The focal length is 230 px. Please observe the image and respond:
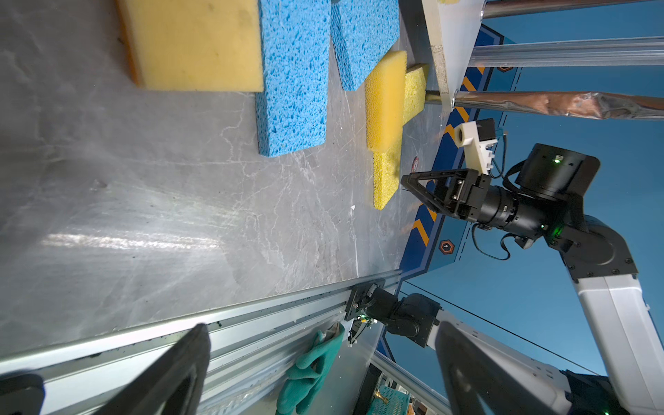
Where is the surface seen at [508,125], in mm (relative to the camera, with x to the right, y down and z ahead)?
(583, -231, 730)

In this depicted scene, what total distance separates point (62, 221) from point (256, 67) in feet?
0.43

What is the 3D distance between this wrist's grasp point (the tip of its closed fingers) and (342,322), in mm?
415

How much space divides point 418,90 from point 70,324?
1.612ft

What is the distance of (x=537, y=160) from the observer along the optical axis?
0.33 m

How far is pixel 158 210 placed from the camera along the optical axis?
14.7 centimetres

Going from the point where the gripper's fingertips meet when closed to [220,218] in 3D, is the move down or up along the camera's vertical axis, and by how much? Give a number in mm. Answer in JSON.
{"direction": "up", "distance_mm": 40}

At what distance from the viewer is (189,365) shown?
0.08 metres

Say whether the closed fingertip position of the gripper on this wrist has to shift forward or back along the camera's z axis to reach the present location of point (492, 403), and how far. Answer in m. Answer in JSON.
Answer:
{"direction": "back", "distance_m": 0.027}

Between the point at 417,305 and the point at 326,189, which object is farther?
the point at 417,305

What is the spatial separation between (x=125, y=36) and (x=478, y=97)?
49.3cm

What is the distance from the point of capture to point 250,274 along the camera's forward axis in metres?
0.23

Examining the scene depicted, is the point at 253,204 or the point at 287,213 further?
the point at 287,213

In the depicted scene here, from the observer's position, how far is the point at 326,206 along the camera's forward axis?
305mm

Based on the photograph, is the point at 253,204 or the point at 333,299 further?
the point at 333,299

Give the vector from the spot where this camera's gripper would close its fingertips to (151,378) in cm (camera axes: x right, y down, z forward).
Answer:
(-4.7, -0.5, -2.9)

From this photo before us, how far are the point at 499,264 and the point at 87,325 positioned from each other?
86.4 cm

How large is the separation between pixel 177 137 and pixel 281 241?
0.455ft

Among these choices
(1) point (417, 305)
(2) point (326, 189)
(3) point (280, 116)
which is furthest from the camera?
(1) point (417, 305)

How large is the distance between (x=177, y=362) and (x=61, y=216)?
0.10 meters

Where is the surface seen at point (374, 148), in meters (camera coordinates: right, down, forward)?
(0.076, -0.078, 0.350)

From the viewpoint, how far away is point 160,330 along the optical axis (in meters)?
0.17

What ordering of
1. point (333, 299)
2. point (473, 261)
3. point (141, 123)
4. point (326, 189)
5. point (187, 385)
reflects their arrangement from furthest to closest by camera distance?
point (473, 261) → point (333, 299) → point (326, 189) → point (141, 123) → point (187, 385)

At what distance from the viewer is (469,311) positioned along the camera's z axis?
0.70m

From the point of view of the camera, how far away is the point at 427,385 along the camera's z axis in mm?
734

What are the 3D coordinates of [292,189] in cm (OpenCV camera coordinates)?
(-3.3, -1.3, 24.1)

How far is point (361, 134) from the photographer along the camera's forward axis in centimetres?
32.5
